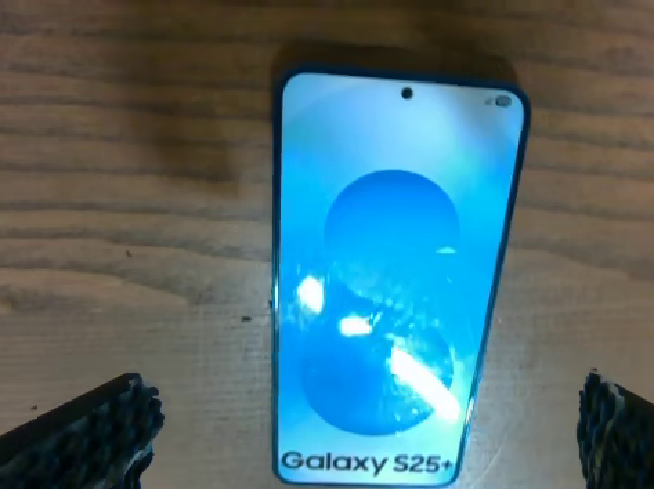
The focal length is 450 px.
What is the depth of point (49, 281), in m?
0.151
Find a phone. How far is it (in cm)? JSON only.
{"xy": [398, 145], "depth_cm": 13.2}
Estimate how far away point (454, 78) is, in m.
0.129
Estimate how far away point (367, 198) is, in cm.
13.7
